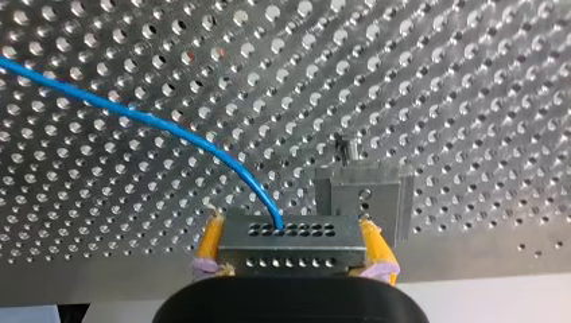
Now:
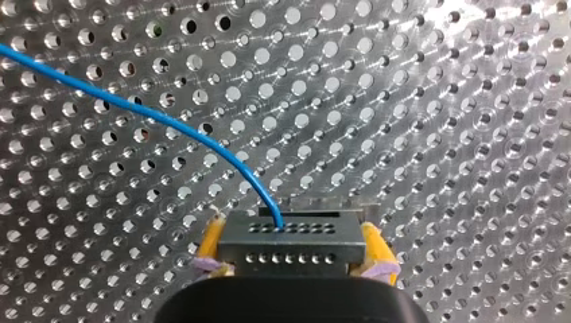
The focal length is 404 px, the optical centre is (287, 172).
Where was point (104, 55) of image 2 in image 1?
[156, 15]
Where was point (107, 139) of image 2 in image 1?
[166, 90]
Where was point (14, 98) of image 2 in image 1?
[80, 58]
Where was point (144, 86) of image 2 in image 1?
[195, 42]
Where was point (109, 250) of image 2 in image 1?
[177, 180]
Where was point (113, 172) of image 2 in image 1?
[175, 118]
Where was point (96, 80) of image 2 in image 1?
[151, 38]
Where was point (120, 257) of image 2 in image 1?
[187, 186]
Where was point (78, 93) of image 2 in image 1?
[137, 51]
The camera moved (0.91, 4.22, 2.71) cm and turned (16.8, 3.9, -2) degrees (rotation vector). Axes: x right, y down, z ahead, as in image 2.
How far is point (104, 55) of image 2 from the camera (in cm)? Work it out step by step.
In image 1: (156, 15)
Lens distortion: small
Corrected for the turn = (156, 15) rotated by (-16.8, -3.9, 2) degrees = (138, 134)
Disparity in y = 134 − 55 = 79 px
Pixels from centre = 134 − 172 = -38 px
Depth = (focal length × move down − pixels from centre × move ahead) / disparity = (404 × 4.22 − (-38) × 2.71) / 79 = (1704.88 − (-102.98)) / 79 = 1807.86 / 79 = 22.9 cm
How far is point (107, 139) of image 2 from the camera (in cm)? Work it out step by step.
In image 1: (166, 90)
Lens distortion: small
Corrected for the turn = (166, 90) rotated by (-16.8, -3.9, 2) degrees = (139, 205)
Disparity in y = 205 − 139 = 66 px
Pixels from centre = 205 − 172 = 33 px
Depth = (focal length × move down − pixels from centre × move ahead) / disparity = (404 × 4.22 − 33 × 2.71) / 66 = (1704.88 − 89.43) / 66 = 1615.45 / 66 = 24.5 cm
